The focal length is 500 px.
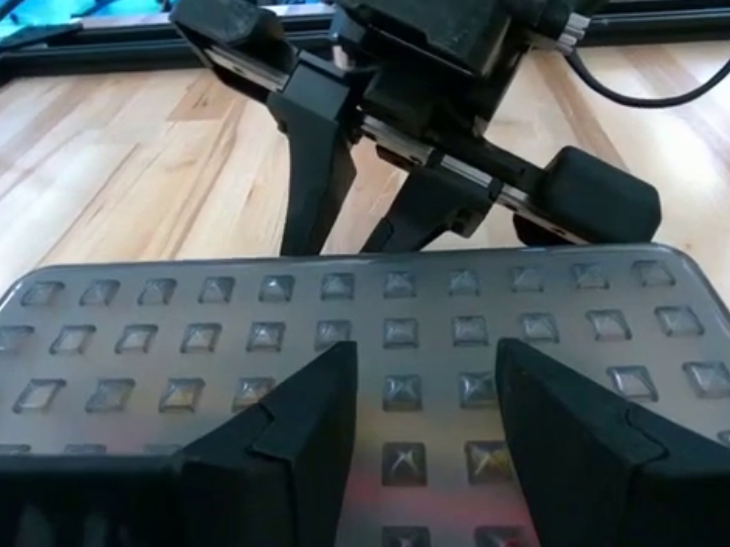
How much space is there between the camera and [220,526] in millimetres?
39

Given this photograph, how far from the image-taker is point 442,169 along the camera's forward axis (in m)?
0.169

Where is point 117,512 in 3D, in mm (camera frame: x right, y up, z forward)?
(-18, -17, 36)

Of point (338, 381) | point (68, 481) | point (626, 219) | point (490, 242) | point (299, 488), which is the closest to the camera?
point (68, 481)

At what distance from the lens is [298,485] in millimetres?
60

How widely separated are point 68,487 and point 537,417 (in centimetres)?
6.9

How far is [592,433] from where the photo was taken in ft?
0.214

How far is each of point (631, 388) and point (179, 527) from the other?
0.117 meters

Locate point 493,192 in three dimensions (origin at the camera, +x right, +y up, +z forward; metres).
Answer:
(0.043, 0.027, 0.165)

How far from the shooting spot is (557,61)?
1.260ft

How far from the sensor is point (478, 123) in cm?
16.8

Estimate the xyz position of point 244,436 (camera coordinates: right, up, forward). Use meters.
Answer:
(-0.016, -0.021, 0.065)

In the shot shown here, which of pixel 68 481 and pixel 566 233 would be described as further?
pixel 566 233

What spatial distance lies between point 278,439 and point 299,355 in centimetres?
7.2

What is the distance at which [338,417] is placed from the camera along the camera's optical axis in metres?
0.083

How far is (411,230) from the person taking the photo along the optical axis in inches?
6.74

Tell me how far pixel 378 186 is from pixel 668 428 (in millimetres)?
223

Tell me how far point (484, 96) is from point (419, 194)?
1.48 inches

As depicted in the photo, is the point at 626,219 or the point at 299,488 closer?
the point at 299,488

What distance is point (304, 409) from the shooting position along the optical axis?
0.073 meters

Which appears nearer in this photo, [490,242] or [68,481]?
[68,481]

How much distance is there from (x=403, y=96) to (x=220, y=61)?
0.069 meters

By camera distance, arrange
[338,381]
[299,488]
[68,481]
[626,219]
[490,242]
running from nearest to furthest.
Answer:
1. [68,481]
2. [299,488]
3. [338,381]
4. [626,219]
5. [490,242]
